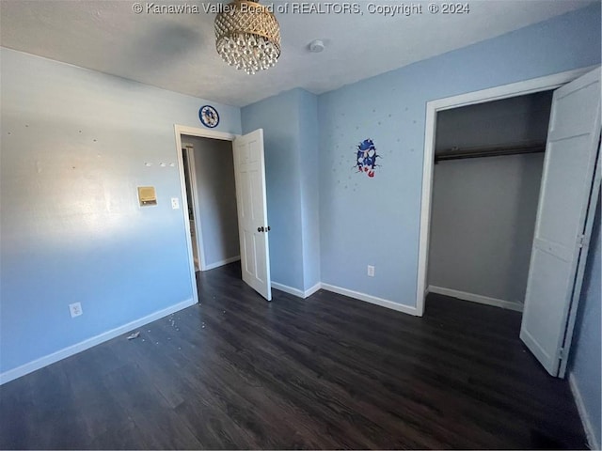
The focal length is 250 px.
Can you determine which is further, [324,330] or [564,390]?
[324,330]

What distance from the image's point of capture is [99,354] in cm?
210

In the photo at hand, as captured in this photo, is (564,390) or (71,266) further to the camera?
(71,266)

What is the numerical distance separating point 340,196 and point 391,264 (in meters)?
0.93

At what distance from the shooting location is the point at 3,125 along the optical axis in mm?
1725

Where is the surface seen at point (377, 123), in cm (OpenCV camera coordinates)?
(76, -102, 247)

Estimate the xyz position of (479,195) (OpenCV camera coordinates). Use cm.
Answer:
(188, -31, 262)

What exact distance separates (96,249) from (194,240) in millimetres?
2391

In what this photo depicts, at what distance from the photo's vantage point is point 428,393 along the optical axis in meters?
1.59

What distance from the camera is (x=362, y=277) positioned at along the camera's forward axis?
9.32 feet

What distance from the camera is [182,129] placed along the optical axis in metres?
2.68

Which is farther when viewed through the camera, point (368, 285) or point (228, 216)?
point (228, 216)

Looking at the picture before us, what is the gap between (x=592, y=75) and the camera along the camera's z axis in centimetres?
140

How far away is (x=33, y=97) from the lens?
1.83 meters

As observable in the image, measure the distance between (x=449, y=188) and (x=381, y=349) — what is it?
1.90 meters

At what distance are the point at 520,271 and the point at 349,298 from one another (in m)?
1.73

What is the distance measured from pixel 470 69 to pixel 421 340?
7.32ft

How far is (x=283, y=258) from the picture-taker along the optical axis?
316 centimetres

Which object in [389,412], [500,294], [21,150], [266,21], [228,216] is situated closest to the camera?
[266,21]

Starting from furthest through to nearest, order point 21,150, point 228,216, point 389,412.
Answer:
1. point 228,216
2. point 21,150
3. point 389,412

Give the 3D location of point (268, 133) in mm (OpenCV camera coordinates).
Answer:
(-391, -1105, 2988)

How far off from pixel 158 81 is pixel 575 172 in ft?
10.8

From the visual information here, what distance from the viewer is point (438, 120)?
2.76 metres
